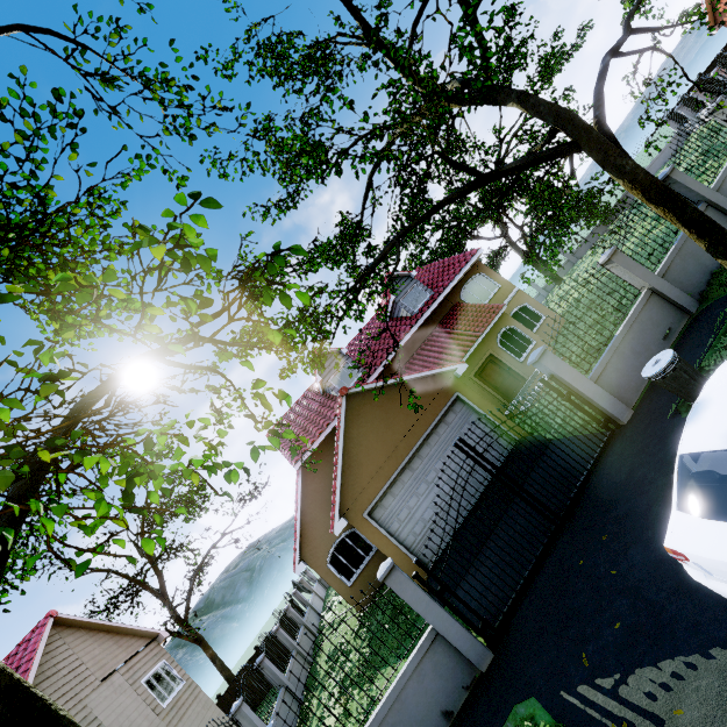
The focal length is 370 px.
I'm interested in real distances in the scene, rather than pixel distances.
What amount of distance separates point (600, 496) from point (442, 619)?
391cm

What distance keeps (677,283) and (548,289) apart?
2874 cm

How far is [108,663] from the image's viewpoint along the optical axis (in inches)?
566

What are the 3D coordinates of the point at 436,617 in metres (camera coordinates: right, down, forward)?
(1.38, 4.78, 7.01)

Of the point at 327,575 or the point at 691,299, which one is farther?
the point at 327,575

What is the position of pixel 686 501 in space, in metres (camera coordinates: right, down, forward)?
(3.70, 1.58, 4.24)

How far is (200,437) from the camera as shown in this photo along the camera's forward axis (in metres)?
2.92

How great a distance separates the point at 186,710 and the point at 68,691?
5028 mm

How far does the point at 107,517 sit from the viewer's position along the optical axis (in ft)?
9.76

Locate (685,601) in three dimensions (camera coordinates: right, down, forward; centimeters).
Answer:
(396, 293, 456)

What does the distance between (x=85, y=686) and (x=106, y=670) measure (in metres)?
1.20

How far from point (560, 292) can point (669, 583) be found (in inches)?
1171

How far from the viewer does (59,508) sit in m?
2.17

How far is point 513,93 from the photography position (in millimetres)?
8195

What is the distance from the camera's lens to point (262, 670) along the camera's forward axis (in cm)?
1488

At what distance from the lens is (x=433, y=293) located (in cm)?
2082

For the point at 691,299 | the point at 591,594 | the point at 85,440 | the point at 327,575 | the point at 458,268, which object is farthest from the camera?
the point at 458,268

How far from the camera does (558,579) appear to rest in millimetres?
6744

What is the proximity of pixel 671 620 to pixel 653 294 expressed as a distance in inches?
314

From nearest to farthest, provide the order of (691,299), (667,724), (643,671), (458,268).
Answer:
(667,724)
(643,671)
(691,299)
(458,268)

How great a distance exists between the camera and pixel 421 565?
24.3 ft

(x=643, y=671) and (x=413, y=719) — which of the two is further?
(x=413, y=719)
